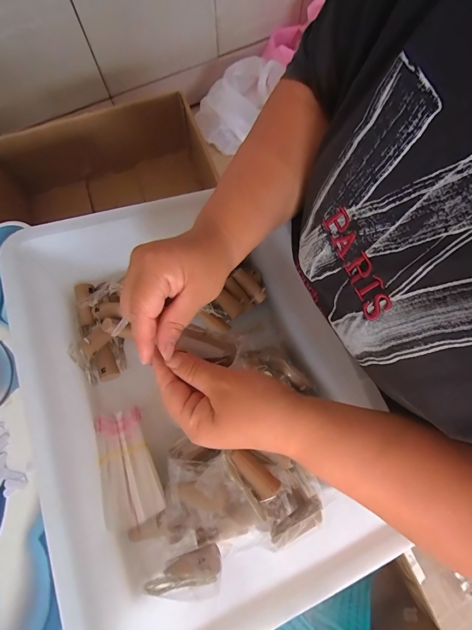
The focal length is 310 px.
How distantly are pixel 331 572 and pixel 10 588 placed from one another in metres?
0.27

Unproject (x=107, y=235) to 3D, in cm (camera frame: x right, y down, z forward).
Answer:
(-13.3, -8.2, 32.2)

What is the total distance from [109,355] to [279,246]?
0.24 meters

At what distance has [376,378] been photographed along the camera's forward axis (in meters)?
0.23

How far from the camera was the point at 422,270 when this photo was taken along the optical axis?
0.19 m

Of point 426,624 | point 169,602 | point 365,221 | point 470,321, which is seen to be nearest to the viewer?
point 470,321

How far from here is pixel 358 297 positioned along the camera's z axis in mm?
228

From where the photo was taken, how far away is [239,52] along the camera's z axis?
3.534ft

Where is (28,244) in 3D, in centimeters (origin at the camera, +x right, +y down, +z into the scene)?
(-19.5, -6.6, 29.2)

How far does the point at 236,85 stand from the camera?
1007 millimetres

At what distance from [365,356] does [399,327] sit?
0.04 m

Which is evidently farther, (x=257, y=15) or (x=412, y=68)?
(x=257, y=15)

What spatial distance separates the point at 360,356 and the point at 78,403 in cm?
29.3

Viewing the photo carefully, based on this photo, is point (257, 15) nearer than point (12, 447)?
No

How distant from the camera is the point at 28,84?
862 mm

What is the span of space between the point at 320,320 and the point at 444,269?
0.21 metres

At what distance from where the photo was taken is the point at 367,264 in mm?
219

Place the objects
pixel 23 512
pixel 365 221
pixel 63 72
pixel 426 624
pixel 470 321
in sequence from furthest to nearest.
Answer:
pixel 63 72, pixel 426 624, pixel 23 512, pixel 365 221, pixel 470 321

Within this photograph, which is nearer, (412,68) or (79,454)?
(412,68)

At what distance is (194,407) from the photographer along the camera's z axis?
0.765 ft

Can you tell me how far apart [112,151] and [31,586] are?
720 mm

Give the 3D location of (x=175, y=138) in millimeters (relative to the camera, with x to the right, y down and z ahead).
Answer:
(-142, -410, 722)

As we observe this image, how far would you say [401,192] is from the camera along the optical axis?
0.656 feet
